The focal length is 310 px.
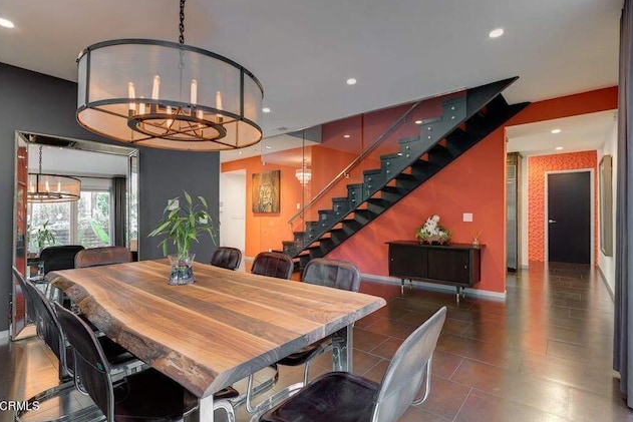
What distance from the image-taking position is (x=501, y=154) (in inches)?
178

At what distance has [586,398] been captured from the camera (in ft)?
6.94

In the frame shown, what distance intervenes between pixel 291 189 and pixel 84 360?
5918 mm

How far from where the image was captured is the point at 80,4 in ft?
7.43

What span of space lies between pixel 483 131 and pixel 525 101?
0.63 meters

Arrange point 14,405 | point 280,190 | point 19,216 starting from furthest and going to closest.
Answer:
point 280,190 > point 19,216 > point 14,405

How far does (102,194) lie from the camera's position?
386cm

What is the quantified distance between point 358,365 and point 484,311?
2294mm

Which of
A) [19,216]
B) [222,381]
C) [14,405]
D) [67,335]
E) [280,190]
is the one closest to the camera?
[222,381]

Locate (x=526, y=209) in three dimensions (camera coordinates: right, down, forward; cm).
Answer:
(501, -2, 749)

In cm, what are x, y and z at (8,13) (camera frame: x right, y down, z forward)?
(-231, -148, 234)

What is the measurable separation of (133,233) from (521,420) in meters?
4.23

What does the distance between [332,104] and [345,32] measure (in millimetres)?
1793

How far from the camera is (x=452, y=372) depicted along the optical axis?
2.47 m

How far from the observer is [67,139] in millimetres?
3448

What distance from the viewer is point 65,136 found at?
3480 millimetres

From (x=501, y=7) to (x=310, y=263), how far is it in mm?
2371

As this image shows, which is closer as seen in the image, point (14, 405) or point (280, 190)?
point (14, 405)

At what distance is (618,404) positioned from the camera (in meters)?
2.05

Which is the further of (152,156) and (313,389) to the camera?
(152,156)

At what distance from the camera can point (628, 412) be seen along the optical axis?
6.44 feet

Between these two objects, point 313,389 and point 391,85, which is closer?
point 313,389

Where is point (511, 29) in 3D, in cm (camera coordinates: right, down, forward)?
(163, -152, 262)
